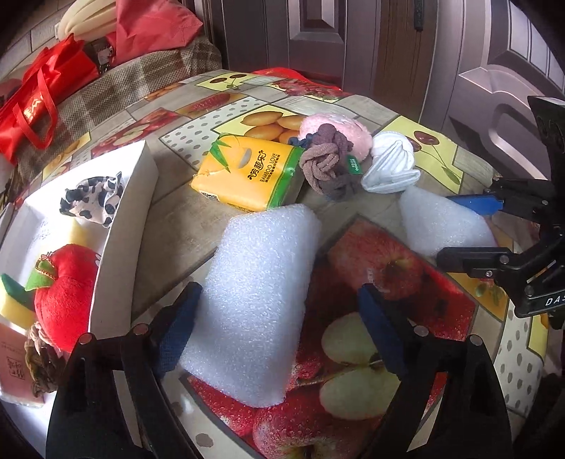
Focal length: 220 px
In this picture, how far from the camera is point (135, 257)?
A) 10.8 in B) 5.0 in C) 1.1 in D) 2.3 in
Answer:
B) 5.0 in
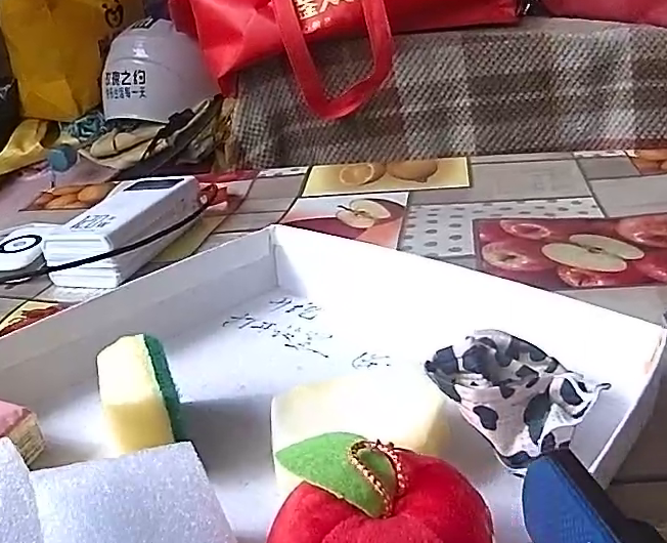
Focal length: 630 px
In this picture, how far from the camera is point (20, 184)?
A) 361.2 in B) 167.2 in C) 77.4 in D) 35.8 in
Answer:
D) 35.8 in
